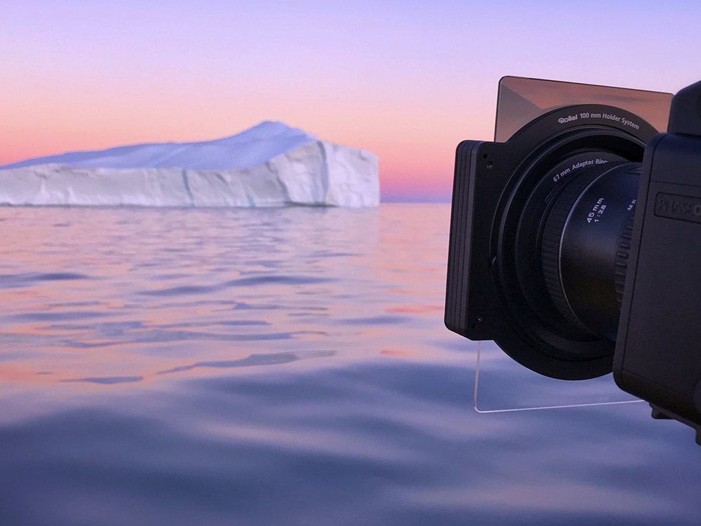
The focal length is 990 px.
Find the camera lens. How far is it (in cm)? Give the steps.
Location: (565, 240)
Opposite edges: (546, 373), (584, 105)
Apparent size = √((584 − 546)² + (373 − 105)²) = 271 px
Real size ≈ 10.8 cm
Depth = focal length × real size / apparent size = 990 × 10.8 / 271 = 39.5 cm
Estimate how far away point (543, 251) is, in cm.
39.3
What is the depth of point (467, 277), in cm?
39.3
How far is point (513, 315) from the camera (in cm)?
39.7
